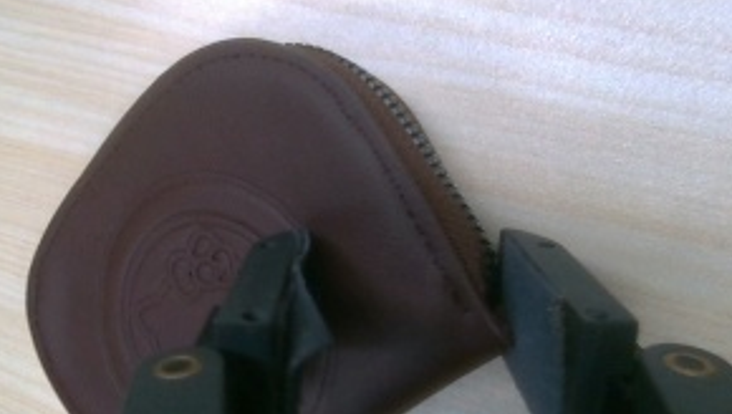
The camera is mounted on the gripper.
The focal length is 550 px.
Say the depth of point <294, 220>. Measure in inches. A rough figure will do.
4 in.

Which would the camera see as farther away: point <8, 397> or point <475, 200>?
Point <8, 397>.

Could you check which is nearer to the camera, point <543, 251> or point <59, 342>?
Point <543, 251>.

Looking at this photo, would you say point <109, 324> is nearer to the camera than point <546, 407>?
No.

